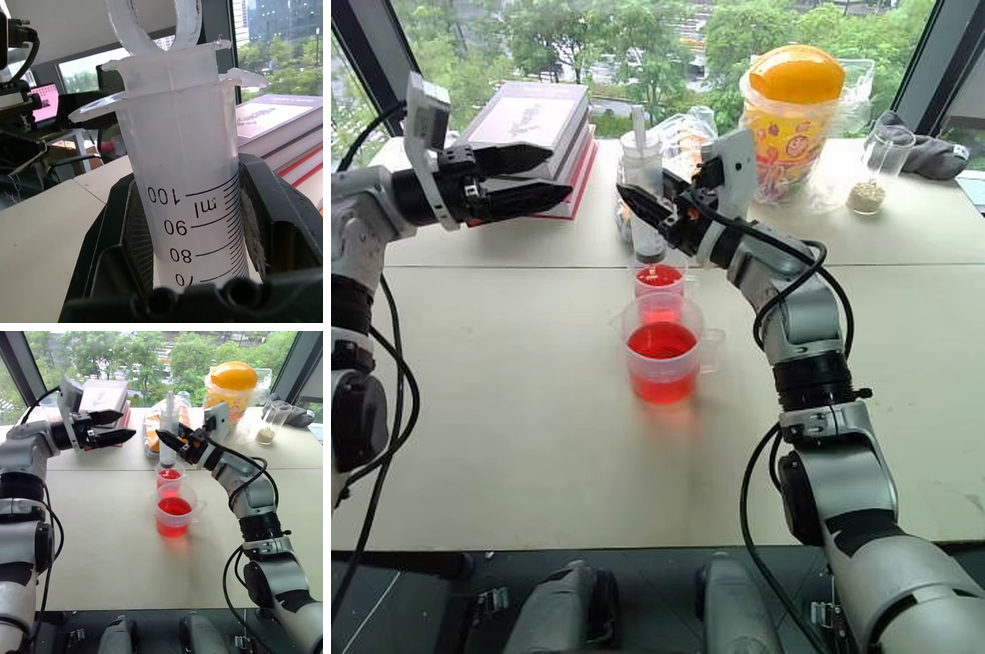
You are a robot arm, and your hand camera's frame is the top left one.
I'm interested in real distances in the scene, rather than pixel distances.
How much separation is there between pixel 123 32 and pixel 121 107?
0.78 inches

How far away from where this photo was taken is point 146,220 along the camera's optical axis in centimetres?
8.5

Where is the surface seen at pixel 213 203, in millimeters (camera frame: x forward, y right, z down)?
(76, 15, 12)

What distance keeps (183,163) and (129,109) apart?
20 millimetres

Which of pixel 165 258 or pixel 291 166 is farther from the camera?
pixel 291 166

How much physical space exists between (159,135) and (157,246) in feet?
0.12

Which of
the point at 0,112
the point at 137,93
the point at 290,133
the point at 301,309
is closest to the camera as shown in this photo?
the point at 301,309

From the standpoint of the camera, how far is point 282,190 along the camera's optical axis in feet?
0.22

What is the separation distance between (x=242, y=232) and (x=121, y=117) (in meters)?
0.05

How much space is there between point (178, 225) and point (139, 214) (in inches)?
0.48

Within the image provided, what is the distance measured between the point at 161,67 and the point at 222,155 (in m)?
0.03

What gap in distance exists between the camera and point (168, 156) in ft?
0.23

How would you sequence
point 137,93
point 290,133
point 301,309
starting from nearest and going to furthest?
1. point 301,309
2. point 137,93
3. point 290,133

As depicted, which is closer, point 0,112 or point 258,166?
point 258,166

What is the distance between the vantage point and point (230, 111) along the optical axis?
74 mm

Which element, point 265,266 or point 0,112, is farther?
point 0,112

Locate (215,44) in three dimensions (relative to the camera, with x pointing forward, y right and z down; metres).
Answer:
(0.069, 0.014, -0.030)

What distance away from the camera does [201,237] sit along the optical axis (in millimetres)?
79

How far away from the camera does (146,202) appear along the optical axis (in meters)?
0.08

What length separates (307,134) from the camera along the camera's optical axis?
396mm

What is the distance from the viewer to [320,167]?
434 millimetres

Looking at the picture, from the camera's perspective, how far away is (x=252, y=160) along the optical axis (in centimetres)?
8.3

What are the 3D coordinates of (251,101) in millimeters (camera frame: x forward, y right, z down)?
(538, 182, -121)
